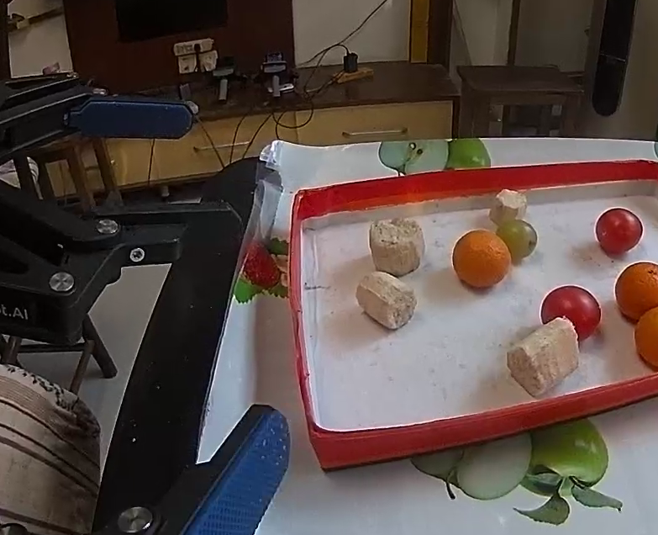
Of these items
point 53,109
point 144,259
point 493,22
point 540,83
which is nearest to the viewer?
point 144,259

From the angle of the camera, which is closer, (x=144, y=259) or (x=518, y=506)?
(x=144, y=259)

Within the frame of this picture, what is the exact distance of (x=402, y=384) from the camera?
0.256m

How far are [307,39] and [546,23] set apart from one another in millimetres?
1040

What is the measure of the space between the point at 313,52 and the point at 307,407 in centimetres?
215.0

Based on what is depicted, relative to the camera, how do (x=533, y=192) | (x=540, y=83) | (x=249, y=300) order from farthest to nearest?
(x=540, y=83), (x=533, y=192), (x=249, y=300)

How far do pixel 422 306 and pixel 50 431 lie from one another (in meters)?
0.425

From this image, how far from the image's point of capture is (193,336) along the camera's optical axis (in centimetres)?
28.0

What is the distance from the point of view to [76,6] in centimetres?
193.1

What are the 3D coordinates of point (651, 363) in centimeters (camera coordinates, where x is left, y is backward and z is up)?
(-16.8, -23.3, -5.3)

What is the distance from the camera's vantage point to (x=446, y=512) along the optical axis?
19.9cm

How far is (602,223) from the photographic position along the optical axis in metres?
0.314

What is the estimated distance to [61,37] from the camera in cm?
202.0

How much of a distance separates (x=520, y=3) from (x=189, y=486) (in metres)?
2.161

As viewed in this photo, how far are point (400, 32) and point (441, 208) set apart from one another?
1940 millimetres

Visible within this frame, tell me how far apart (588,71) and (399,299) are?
2012mm

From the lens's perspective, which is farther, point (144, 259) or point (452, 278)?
point (452, 278)

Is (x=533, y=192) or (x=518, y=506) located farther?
(x=533, y=192)

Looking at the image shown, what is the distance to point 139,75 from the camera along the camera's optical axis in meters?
2.142

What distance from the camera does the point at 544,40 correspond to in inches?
77.07

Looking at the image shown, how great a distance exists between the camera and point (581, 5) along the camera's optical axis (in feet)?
6.069

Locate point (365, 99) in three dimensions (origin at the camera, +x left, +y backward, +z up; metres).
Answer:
(-0.115, -1.821, 0.607)

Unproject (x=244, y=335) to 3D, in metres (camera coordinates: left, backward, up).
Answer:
(0.047, -0.283, -0.036)
